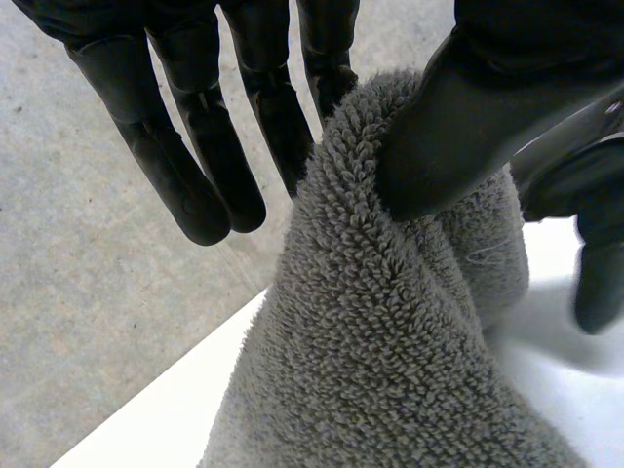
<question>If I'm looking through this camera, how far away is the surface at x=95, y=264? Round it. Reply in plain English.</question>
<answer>In this image, the depth of the surface at x=95, y=264 is roughly 65 cm.</answer>
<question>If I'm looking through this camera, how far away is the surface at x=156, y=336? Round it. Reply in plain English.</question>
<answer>In this image, the depth of the surface at x=156, y=336 is roughly 69 cm.</answer>
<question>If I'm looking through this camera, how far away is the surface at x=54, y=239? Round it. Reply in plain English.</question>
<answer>In this image, the depth of the surface at x=54, y=239 is roughly 62 cm.</answer>
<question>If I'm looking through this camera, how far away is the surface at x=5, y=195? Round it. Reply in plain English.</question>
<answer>In this image, the depth of the surface at x=5, y=195 is roughly 60 cm.</answer>
